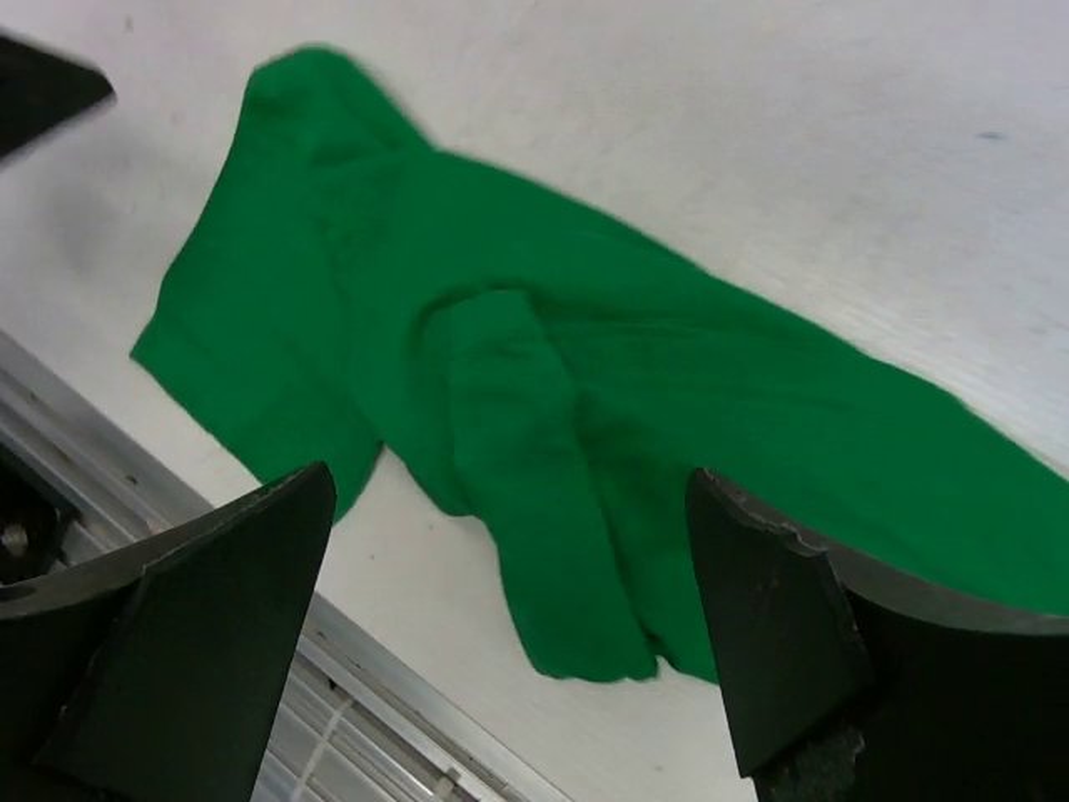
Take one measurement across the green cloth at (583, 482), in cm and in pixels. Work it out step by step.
Physical size ≈ 16.6 cm
Endpoints: (511, 612), (701, 270)
Size in the image = sqrt((701 - 511)^2 + (612 - 270)^2) = 391 px
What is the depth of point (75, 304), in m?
0.39
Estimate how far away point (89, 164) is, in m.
0.38
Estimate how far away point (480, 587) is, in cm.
31.6
